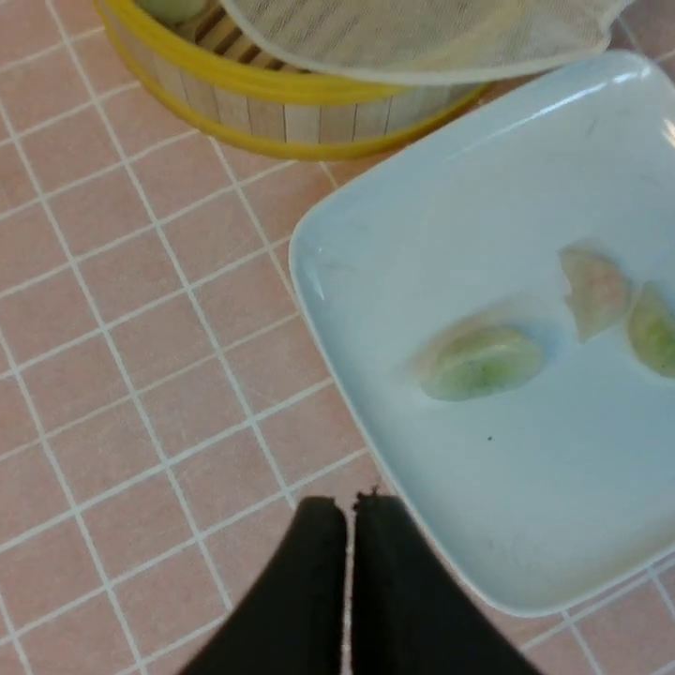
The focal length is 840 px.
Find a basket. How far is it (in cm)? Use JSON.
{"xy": [290, 113], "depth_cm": 41.6}
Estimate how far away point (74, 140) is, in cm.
46.0
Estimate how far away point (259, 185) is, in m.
0.458
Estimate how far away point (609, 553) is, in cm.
41.8
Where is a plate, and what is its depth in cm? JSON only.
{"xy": [561, 476], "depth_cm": 42.5}
